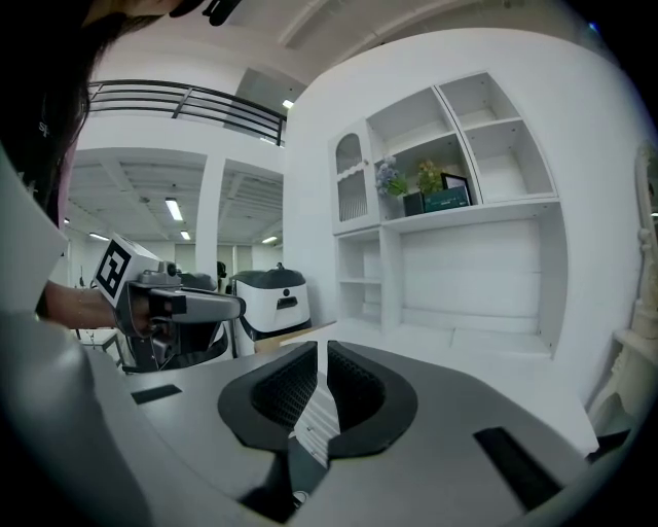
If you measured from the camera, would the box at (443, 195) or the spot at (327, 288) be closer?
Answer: Going with the box at (443, 195).
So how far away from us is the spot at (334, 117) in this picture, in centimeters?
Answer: Around 119.6 centimeters.
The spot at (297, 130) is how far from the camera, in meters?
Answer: Depth: 1.719 meters.
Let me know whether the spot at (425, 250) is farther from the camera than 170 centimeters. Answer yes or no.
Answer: No
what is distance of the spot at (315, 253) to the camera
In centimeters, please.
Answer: Roughly 141.7 centimeters from the viewpoint.
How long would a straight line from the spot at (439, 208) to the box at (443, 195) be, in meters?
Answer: Just about 0.052 meters.
